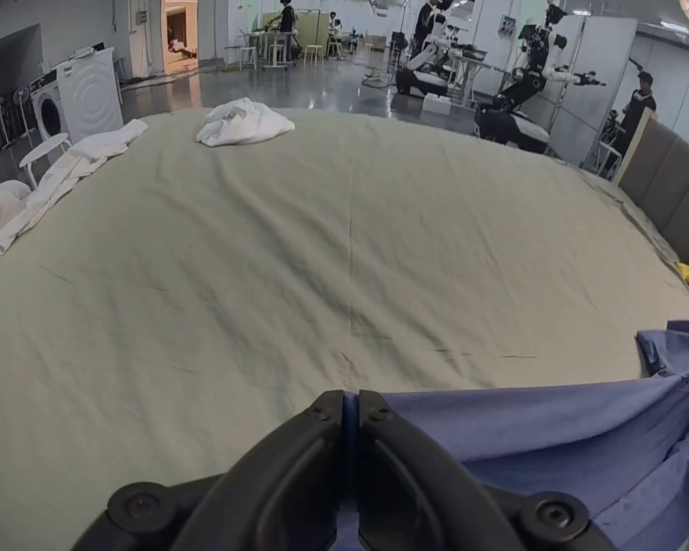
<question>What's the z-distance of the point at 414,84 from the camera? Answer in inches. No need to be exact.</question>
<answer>123 inches</answer>
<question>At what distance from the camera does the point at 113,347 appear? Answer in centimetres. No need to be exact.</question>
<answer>23 centimetres</answer>
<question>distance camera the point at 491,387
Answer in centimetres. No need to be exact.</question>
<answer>25 centimetres</answer>
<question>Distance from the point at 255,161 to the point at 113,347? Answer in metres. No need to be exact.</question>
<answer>0.42 metres</answer>
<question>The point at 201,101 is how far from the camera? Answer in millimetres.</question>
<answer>2832 millimetres</answer>
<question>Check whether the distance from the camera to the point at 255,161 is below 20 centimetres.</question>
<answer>No</answer>
